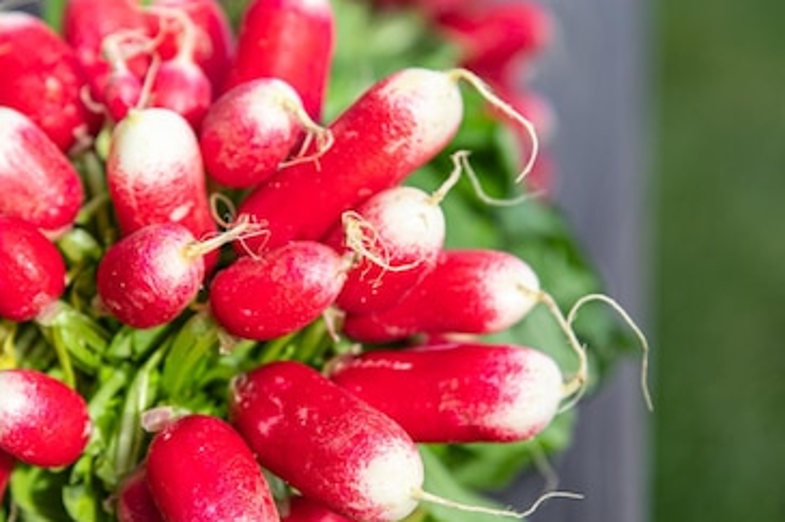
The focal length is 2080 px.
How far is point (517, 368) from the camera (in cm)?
38.9
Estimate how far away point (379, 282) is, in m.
0.382
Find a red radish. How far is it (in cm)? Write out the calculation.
Position in the image: (459, 389)
Opposite edges: (332, 379), (564, 396)
Span in the image = sqrt((564 - 332)^2 + (396 - 379)^2) = 233 px
Physical span ≈ 4.4 cm
Depth = focal length * physical span / span in the image = 2080 * 4.4 / 233 = 39.3 cm
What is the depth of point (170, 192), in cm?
38.2
